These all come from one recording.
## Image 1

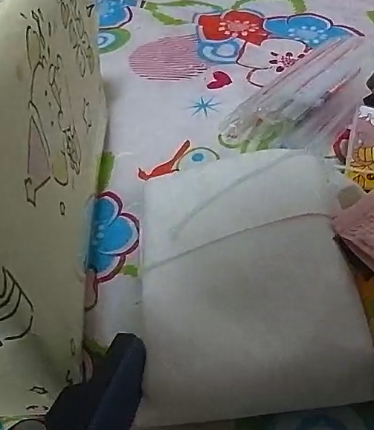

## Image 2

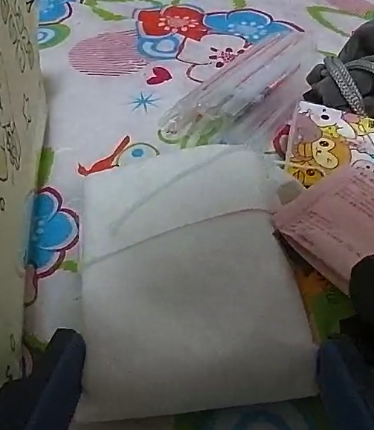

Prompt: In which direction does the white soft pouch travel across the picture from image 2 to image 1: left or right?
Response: right

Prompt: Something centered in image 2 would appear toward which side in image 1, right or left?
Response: right

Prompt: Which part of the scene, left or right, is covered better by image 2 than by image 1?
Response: right

